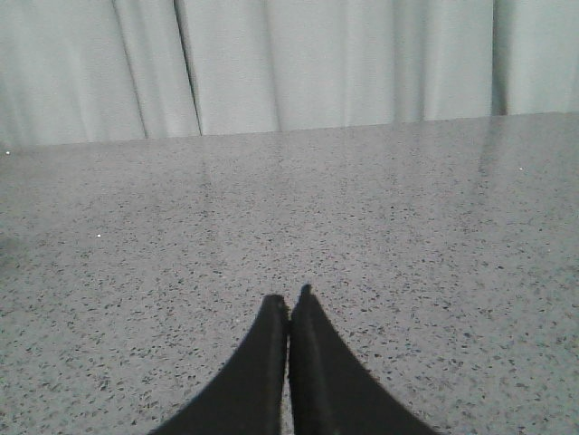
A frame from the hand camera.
(1) between point 537,277 and point 533,229 which is further from camera
Solution: point 533,229
(2) Is the distance from the camera to point 223,385 greater than the distance to point 66,360?
Solution: no
(3) Need depth of point 251,42 from the camera.
Solution: roughly 554 millimeters
(4) Estimate the distance between the camera and point 415,314.
Solution: roughly 246 millimeters
(5) How far into the scene is point 116,392, counting from the camera?
Solution: roughly 207 millimeters
